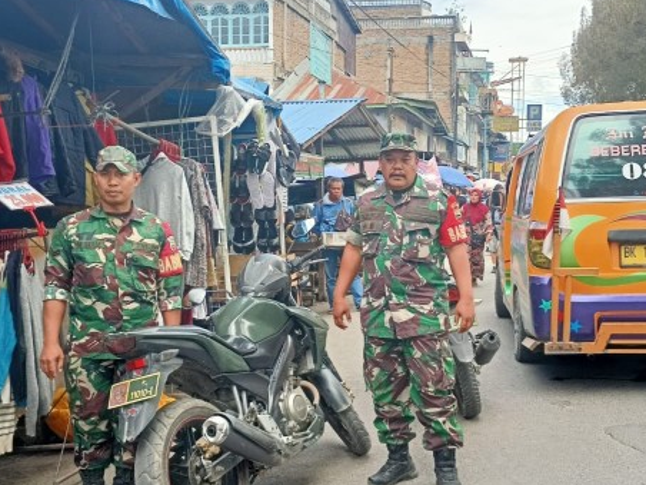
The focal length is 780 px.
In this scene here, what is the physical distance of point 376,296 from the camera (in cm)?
411

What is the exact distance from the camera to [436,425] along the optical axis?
3.98 meters

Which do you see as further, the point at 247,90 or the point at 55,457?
the point at 247,90

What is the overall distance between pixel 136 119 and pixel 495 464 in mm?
4747

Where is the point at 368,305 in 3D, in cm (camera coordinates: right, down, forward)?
(24, 33, 414)

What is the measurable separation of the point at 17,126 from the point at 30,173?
12.9 inches

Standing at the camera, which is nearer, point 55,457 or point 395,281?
point 395,281

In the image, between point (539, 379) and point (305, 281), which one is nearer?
point (539, 379)

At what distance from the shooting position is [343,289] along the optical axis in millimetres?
4355

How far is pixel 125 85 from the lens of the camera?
687cm

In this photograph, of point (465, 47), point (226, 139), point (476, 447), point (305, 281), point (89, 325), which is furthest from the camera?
point (465, 47)

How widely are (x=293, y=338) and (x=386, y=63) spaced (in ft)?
146

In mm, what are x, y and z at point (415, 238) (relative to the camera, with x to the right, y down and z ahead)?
(487, -22, 4098)

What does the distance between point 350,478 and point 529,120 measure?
55540 millimetres

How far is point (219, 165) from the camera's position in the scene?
7020mm

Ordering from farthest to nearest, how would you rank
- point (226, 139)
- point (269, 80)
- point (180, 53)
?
point (269, 80) > point (226, 139) > point (180, 53)

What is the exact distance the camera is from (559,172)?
5.64 metres

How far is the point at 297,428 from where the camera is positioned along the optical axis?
13.6 ft

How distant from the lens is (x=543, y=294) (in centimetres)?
558

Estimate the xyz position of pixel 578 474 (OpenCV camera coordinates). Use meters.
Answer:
(1.41, 1.28, 4.22)

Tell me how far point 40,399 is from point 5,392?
282mm

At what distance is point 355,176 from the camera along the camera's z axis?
17.5m

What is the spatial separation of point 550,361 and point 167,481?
15.9 feet
